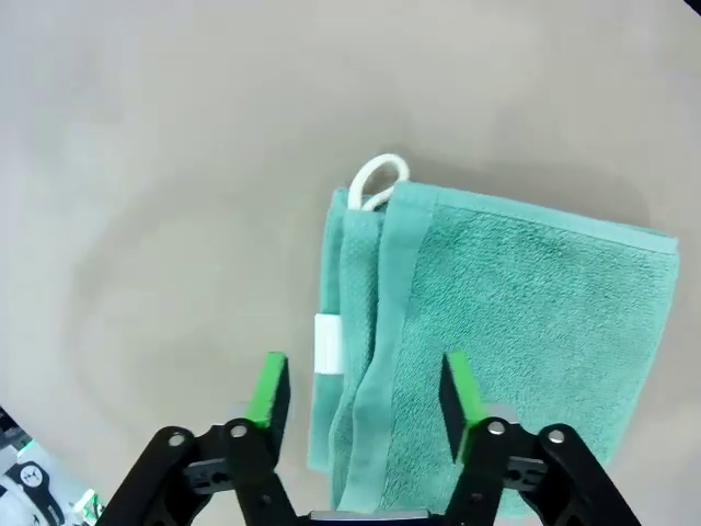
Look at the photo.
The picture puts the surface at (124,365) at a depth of 9.9 inches.
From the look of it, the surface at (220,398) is 9.4 inches from the camera.
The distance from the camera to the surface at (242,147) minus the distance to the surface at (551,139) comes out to 1.1 inches.
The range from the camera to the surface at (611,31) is 5.7 inches.
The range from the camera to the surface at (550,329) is 6.8 inches.
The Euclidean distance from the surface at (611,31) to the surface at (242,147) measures 8.0 inches.
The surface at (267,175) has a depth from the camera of 7.7 inches.
